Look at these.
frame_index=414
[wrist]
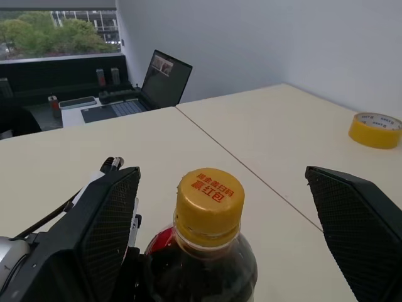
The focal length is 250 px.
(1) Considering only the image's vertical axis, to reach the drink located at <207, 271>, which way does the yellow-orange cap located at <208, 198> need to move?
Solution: down
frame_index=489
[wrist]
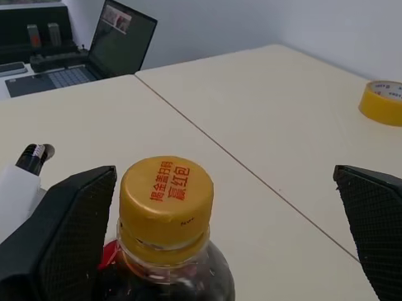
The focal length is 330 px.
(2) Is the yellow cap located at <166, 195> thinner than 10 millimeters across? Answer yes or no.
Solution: no
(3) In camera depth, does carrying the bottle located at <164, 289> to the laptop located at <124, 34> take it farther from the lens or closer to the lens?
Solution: farther
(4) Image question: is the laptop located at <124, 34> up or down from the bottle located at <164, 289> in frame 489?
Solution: up
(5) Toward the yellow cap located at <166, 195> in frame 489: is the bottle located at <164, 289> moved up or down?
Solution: up
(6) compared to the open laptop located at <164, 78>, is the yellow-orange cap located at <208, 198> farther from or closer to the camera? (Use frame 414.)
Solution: closer
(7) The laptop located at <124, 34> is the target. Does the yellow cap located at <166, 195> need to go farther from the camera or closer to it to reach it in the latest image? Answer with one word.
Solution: farther
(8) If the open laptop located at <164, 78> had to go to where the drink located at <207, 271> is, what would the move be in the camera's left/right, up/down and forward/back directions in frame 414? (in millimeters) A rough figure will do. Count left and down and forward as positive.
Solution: (-129, +339, -865)
